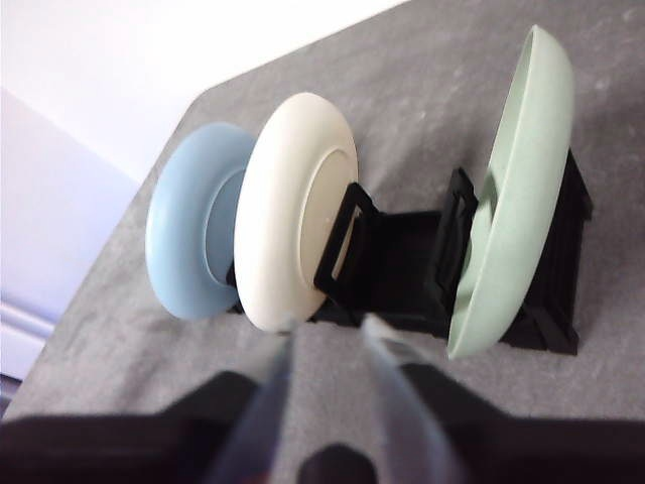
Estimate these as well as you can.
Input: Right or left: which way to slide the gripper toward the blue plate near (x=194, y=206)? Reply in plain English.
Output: From what I can see, left.
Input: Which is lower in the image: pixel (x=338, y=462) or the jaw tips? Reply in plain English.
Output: Pixel (x=338, y=462) is lower in the image.
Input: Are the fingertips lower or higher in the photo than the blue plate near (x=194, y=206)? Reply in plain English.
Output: In the photo, the fingertips appear lower than the blue plate near (x=194, y=206).
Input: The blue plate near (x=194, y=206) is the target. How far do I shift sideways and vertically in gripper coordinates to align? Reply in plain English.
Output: Move the gripper 11cm left and 4cm down.
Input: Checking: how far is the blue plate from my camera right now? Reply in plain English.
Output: The camera is 38cm from the blue plate.
